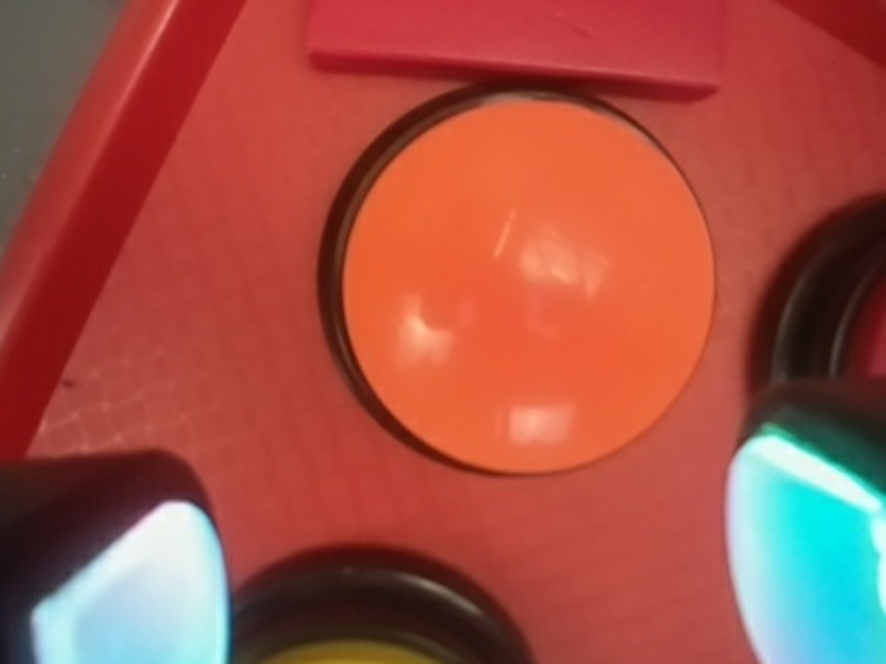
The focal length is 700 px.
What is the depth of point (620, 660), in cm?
16.3
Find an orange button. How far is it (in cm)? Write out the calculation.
Pixel: (523, 284)
Opposite edges: (322, 282), (714, 282)
Apparent size = 714 − 322 = 392 px
Physical size ≈ 7.5 cm
Depth = focal length × physical size / apparent size = 700 × 7.5 / 392 = 13.4 cm
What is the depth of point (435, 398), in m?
0.12
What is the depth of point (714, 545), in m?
0.16
